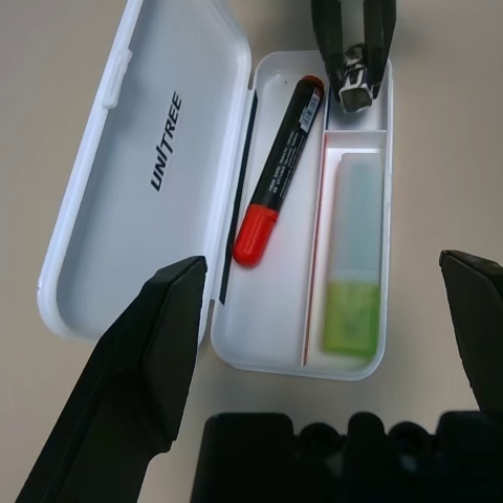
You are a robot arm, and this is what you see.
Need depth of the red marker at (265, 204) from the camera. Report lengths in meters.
From the lens, the red marker at (265, 204) is about 0.226m away.
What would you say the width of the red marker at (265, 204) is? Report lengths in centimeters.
Measured across, the red marker at (265, 204) comes to 1.6cm.
